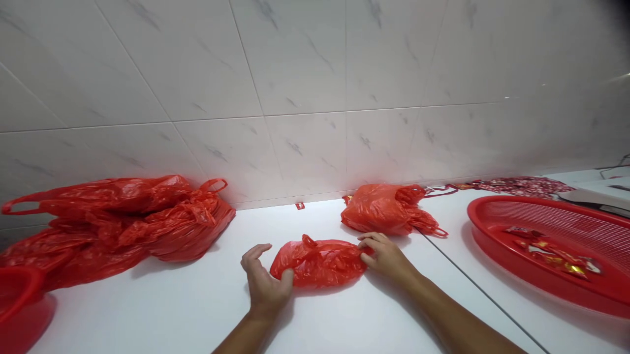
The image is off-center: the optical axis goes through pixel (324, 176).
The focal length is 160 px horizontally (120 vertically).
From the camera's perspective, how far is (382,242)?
1.135 feet

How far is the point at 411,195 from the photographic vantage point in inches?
21.31

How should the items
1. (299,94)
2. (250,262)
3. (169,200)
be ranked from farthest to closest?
(169,200), (299,94), (250,262)

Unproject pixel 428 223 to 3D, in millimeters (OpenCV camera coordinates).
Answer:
(315, 190, 472)

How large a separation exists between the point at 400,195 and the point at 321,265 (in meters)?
0.37

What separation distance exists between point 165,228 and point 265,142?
15.54 inches

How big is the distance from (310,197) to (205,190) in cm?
39.0

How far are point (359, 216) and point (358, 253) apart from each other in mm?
120

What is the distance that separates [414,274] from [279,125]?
0.59 m

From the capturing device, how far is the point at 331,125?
502 mm

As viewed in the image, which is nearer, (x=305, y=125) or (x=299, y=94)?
(x=299, y=94)

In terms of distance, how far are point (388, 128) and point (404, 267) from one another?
20.49 inches

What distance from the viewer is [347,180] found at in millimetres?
659

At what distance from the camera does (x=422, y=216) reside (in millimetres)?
490

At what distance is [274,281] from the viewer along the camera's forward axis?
281 mm

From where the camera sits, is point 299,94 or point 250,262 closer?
point 250,262

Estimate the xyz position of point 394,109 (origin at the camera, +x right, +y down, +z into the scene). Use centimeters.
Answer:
(22.6, -29.2, 50.8)

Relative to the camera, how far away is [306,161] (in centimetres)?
56.8

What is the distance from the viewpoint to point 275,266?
12.59 inches

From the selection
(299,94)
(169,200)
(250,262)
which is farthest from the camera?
(169,200)

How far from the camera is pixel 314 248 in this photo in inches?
13.34

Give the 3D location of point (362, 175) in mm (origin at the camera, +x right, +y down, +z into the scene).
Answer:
(160, -4, 656)
